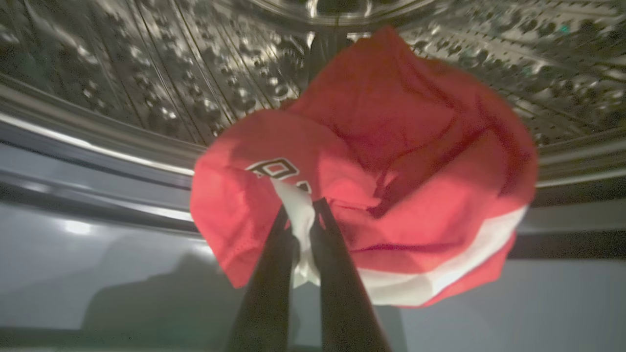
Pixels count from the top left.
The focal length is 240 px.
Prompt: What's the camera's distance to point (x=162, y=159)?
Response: 5.3 in from the camera.

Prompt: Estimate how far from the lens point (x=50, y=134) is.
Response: That's 4.5 in.

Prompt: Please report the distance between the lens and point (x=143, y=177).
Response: The depth is 5.2 in.

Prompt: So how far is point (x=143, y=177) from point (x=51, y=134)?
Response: Around 1.9 in.

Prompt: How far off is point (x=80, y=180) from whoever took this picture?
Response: Somewhere near 4.8 in.

